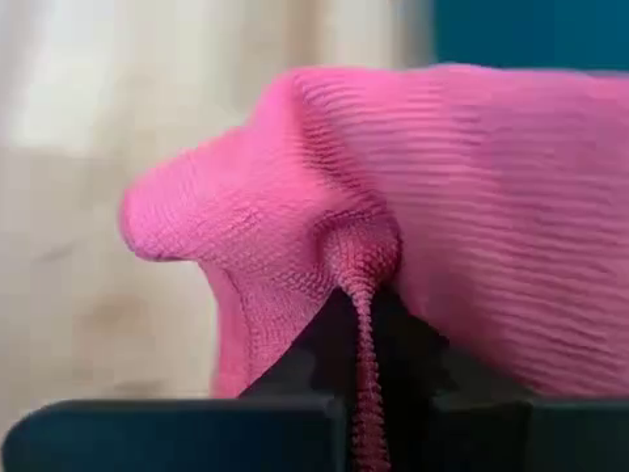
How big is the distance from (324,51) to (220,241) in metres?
0.29

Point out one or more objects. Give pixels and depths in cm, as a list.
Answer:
- pink cloth (359, 281): 8.7 cm

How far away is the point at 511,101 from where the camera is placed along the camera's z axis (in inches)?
2.91

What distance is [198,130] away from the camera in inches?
10.34

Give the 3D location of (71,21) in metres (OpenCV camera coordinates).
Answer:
(-0.136, -0.120, 0.239)

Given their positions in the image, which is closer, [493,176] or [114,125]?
[493,176]

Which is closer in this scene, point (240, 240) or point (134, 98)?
point (240, 240)

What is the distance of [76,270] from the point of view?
8.09 inches

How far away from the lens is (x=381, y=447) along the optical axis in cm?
8.0

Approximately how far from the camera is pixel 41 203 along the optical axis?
0.674ft

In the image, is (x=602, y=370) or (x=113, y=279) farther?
(x=113, y=279)

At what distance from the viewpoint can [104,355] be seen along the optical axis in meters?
0.20

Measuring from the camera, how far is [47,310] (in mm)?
195

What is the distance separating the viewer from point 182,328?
0.734 ft

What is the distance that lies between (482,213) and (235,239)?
49 mm

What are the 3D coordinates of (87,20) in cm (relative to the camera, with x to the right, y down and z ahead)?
(-13.0, -12.4, 24.4)

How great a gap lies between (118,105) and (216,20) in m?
0.10

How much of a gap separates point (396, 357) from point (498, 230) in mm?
29
